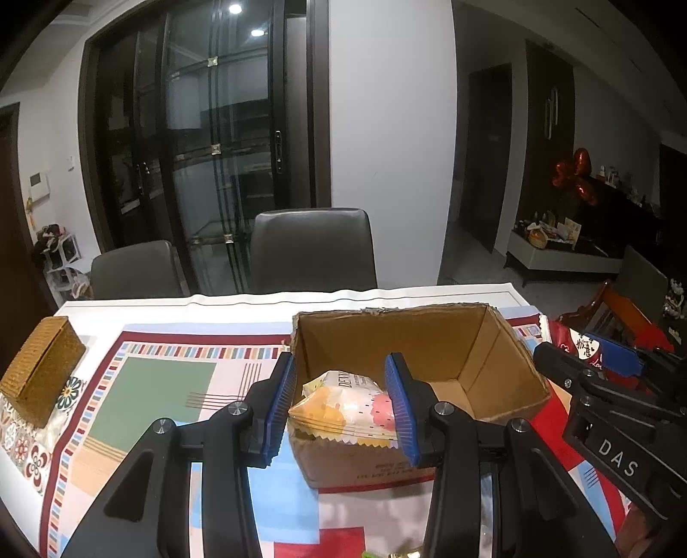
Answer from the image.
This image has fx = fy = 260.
Prompt: What's the z-distance of the surface at (x=146, y=355) from the camera? (in meters) Leave out the unit.
Response: 0.407

Prompt: Which is closer to where the photo was taken from, the surface at (x=165, y=400) or the surface at (x=317, y=221)?
Response: surface at (x=165, y=400)

Prompt: Depth to the surface at (x=551, y=306), please. (in meters) Leave out the unit.
Response: 1.685

Prompt: From this vantage point, how far off is the surface at (x=502, y=248)? (in meters) Leave out the unit.
Response: 2.295

Prompt: Which of the surface at (x=337, y=67) and the surface at (x=481, y=100) is at the greater distance from the camera?
Response: surface at (x=481, y=100)

